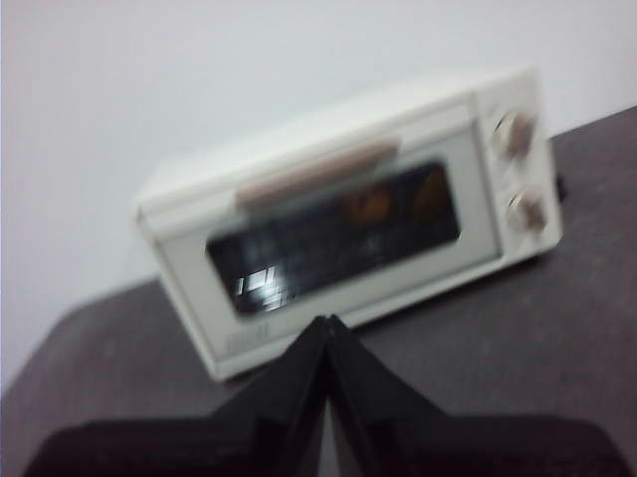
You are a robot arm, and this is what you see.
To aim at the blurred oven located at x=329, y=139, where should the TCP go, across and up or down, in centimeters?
Jog 0.2 cm to the right and 1.9 cm up.
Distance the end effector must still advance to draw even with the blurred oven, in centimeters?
Estimated 26.1 cm.
